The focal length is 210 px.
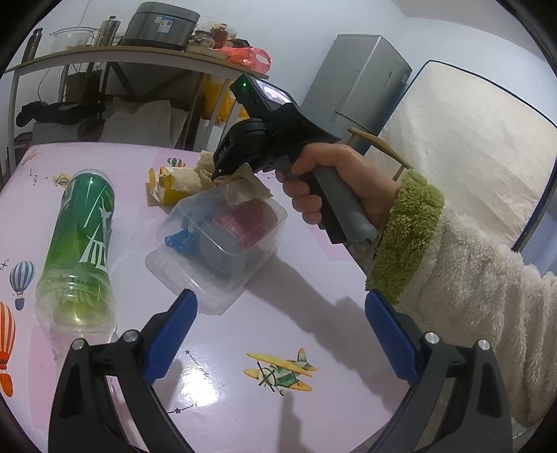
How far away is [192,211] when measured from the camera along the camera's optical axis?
18.0 cm

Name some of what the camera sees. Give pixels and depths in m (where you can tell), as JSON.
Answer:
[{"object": "clear plastic clamshell box", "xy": [223, 240]}, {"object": "shelf table", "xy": [139, 56]}, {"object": "pink patterned table", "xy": [279, 348], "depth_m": 0.185}, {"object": "mattress", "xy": [470, 139]}, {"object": "grey fridge", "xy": [362, 84], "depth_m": 1.319}, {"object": "napkin", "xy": [244, 178], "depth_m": 0.236}]

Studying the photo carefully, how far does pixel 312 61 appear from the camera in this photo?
5.188ft

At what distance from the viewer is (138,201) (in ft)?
0.84

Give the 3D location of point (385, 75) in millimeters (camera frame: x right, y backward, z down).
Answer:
(920, -1282, -1365)

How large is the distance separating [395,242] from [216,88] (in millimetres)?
1656

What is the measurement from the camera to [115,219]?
0.704 feet

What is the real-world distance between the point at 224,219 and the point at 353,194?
119 millimetres

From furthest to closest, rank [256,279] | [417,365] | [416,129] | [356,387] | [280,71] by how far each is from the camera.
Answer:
[280,71] > [416,129] > [256,279] > [356,387] > [417,365]

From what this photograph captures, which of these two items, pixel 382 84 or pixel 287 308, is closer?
pixel 287 308

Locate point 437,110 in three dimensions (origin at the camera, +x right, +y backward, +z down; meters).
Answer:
(1.252, -1.117, -0.970)

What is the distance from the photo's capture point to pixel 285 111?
0.16 m

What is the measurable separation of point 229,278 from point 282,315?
0.07m

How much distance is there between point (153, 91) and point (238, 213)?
1.57 meters

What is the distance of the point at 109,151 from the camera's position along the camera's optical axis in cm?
31.8

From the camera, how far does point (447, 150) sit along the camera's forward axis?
1.09m

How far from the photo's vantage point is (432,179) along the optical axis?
119.7cm

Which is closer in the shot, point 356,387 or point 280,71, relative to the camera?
point 356,387
